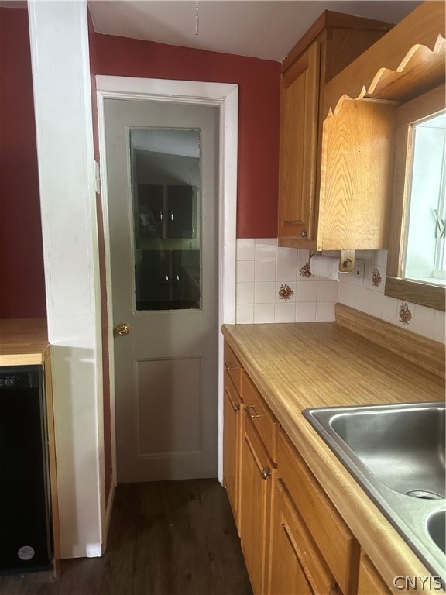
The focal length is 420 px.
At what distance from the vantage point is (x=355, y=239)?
165cm

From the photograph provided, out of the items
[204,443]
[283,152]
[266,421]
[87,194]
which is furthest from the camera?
[204,443]

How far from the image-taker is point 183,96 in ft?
6.66

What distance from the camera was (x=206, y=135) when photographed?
7.09 ft

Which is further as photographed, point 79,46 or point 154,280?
point 154,280

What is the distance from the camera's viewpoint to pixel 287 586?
1138 millimetres

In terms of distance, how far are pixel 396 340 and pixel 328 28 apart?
3.89ft

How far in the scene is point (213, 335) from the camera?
2334 millimetres

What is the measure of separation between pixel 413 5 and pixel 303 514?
163 cm

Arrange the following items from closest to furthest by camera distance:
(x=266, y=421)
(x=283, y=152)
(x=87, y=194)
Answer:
1. (x=266, y=421)
2. (x=87, y=194)
3. (x=283, y=152)

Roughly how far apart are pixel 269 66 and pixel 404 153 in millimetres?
895

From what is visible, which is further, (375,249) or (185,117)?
(185,117)

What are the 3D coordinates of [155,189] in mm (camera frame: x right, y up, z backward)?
(-350, 558, -2164)

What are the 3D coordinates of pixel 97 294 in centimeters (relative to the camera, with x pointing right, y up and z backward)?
(-52, 1, -174)

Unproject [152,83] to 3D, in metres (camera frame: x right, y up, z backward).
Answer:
(-0.33, 1.02, -1.99)

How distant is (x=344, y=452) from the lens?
35.4 inches

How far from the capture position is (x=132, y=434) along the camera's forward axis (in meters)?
2.33

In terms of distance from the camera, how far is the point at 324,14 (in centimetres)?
151

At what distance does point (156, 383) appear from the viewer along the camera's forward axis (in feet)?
7.61

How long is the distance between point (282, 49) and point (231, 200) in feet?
2.32

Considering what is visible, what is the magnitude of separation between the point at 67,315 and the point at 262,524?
41.1 inches

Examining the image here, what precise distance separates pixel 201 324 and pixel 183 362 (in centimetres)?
23

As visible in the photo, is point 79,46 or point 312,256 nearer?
point 79,46
